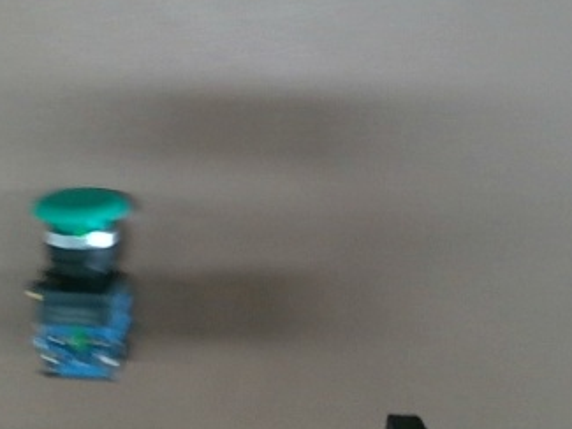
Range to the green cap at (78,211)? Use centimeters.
~27.7 cm

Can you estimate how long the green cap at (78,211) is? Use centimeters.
~3.9 cm

